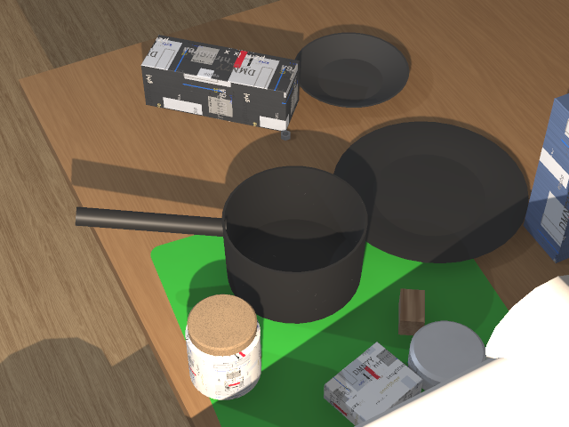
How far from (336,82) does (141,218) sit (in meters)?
0.45

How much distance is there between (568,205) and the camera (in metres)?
1.27

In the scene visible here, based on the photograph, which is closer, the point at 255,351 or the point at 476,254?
the point at 255,351

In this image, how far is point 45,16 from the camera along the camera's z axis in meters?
2.73

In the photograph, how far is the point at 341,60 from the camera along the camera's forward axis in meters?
1.59

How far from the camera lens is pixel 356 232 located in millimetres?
1317

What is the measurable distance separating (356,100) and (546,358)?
81.1 cm

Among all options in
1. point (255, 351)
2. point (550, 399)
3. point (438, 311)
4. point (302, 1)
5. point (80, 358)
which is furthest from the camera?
point (80, 358)

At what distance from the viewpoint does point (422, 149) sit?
146.3 cm

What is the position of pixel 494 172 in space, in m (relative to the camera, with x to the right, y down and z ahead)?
(0.277, -0.054, 1.429)

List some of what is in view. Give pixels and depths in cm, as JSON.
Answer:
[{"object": "plate", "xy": [435, 191], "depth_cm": 141.4}, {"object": "block", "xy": [411, 311], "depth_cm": 125.0}]

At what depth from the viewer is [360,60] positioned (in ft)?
5.23

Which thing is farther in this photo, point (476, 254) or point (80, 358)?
point (80, 358)

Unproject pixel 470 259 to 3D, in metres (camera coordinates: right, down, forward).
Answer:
(0.227, 0.056, 1.322)

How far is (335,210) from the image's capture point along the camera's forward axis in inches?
52.83

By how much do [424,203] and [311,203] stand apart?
15.3cm

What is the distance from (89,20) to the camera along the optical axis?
2.72m

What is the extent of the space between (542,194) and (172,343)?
47.9cm
